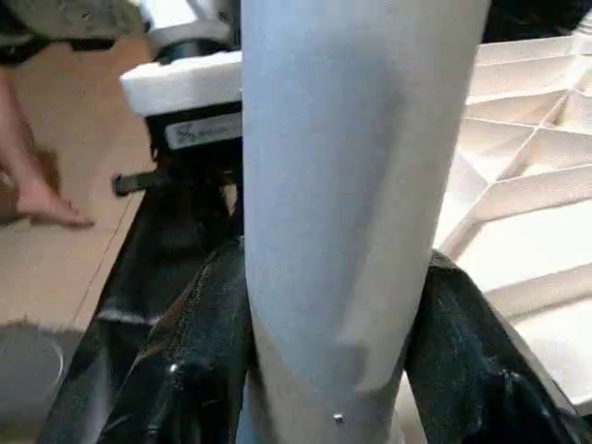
Along the camera's viewing axis, pixel (x=165, y=283) is 24.5 centimeters out.
The distance from the camera to pixel (x=379, y=409) is 8.1 centimeters.
Measured point to point, pixel (x=109, y=365) and pixel (x=408, y=308) are 19.1 centimeters apart.
Along the camera's viewing axis, pixel (x=408, y=308) is 6.7 centimeters out.
The z-distance from the camera to pixel (x=441, y=336) is 6.5 centimeters.
The image puts pixel (x=376, y=285) at a depth of 6.0 centimeters.
In the comparison between pixel (x=457, y=322) and pixel (x=109, y=365), the closer to the camera is pixel (x=457, y=322).
Measured in 3D, the distance from pixel (x=376, y=285) to pixel (x=441, y=336) is 1.7 centimeters.
